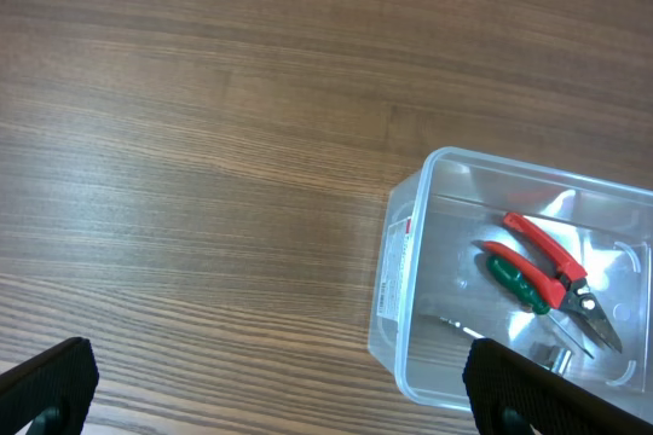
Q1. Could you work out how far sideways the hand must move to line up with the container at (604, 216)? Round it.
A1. Right: 33 centimeters

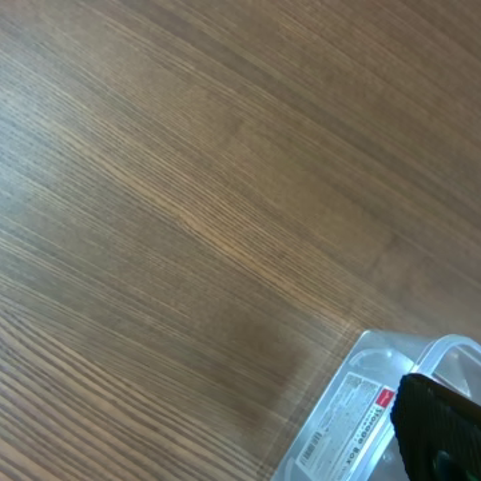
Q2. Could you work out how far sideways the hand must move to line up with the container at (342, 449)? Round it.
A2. Right: 9 centimeters

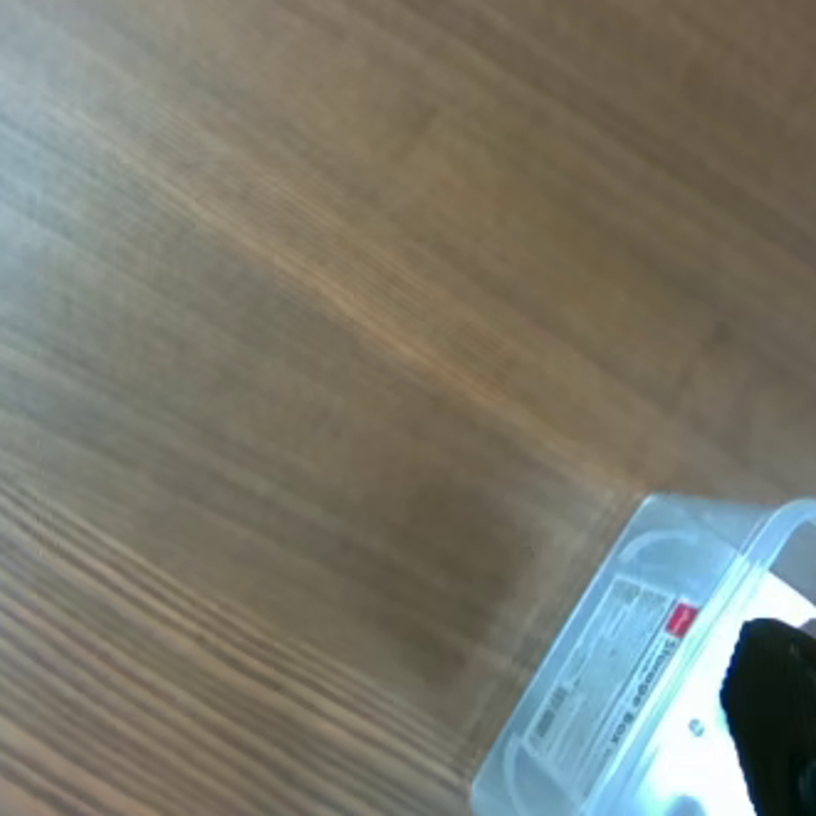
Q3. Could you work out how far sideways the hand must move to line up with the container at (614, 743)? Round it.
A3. Right: 9 centimeters

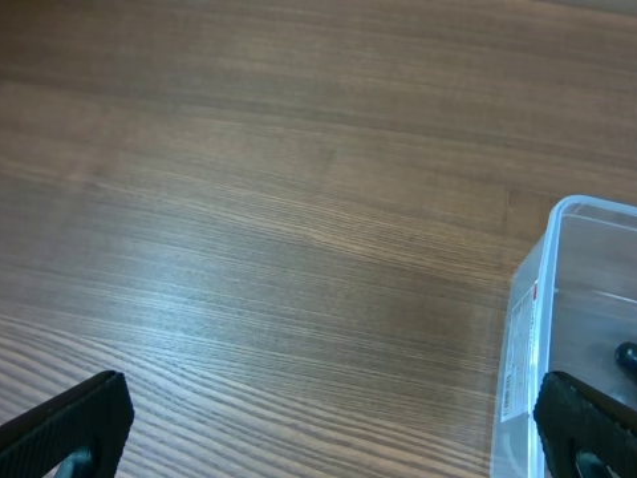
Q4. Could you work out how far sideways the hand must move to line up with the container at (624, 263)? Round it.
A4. Right: 20 centimeters

